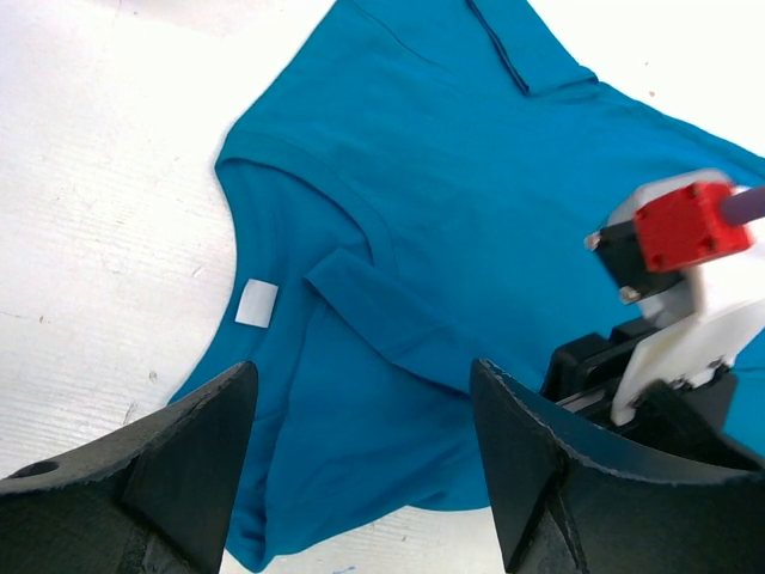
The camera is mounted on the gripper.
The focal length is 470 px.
Figure out whether the white label at <258, 298> lies left or right of the hand.
=> I'd say left.
If you want to line up with the teal-blue soft cloth t-shirt at <418, 179>, is it a left or a right move?
=> Right, no doubt.
How far does the hand need to go straight ahead to be even with the teal-blue soft cloth t-shirt at <418, 179>?
=> Roughly 7.2 inches ahead of the tips.
how far till the fingertips are even with the white label at <258, 298>
=> Around 3.8 inches to go.
